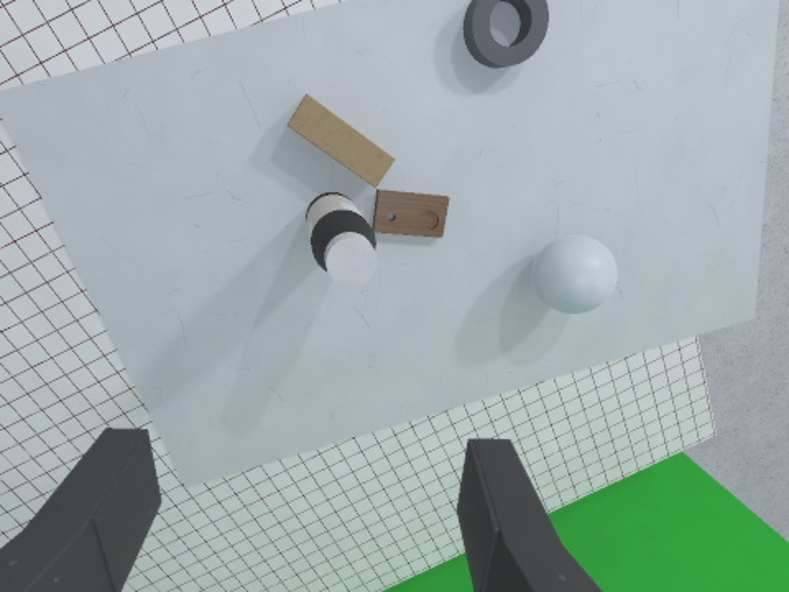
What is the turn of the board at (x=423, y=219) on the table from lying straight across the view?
8 degrees
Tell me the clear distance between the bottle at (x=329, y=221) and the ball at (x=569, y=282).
15.3 cm
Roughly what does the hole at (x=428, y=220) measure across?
1.7 cm
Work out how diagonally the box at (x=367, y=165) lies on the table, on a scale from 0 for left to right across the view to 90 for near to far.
37 degrees
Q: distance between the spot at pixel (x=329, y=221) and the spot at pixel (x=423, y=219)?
12.5 cm
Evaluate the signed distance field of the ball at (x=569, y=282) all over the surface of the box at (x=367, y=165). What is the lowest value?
14.9 cm
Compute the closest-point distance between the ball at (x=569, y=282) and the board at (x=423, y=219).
8.2 cm
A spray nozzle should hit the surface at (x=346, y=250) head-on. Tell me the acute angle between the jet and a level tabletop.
89 degrees
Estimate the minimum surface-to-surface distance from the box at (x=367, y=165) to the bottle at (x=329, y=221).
1.9 cm
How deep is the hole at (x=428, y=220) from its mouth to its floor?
0.3 cm
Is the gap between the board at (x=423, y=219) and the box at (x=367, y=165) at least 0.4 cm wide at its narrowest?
Yes
